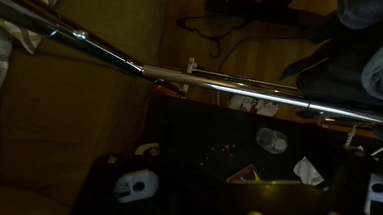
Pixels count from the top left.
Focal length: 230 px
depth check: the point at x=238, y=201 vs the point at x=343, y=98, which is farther point at x=343, y=98
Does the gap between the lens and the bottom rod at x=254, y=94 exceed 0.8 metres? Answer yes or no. No
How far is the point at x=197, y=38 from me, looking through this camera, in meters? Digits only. 1.311
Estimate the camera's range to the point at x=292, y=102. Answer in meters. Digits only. 0.377
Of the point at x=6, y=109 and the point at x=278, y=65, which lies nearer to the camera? point at x=6, y=109
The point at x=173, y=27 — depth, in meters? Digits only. 1.313
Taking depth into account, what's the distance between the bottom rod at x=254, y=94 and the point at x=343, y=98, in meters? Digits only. 0.190
